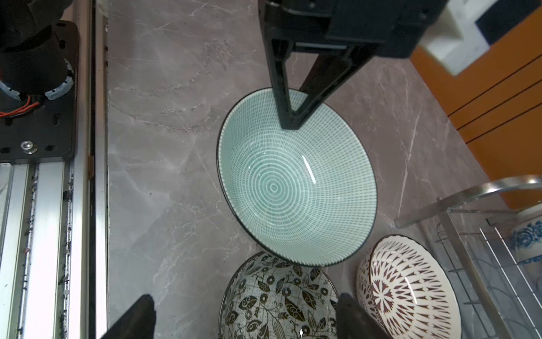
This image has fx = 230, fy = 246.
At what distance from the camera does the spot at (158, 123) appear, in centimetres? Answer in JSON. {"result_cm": 29}
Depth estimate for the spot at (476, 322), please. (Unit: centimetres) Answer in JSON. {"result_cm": 36}
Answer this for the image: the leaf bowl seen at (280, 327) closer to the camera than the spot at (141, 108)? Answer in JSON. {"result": true}
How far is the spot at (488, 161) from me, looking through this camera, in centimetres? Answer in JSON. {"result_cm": 58}
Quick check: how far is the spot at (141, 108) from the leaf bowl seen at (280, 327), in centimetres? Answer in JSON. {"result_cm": 29}
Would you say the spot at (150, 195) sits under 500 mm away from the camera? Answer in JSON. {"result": true}
